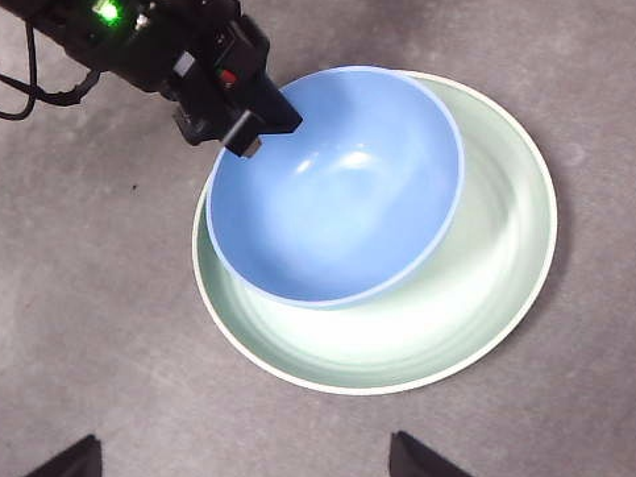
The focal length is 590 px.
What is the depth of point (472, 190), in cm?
34.4
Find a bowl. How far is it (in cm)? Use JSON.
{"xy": [340, 181], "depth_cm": 37.1}
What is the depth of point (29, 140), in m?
0.46
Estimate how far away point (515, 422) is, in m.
0.30
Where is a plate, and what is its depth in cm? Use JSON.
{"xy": [445, 319], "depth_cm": 32.4}
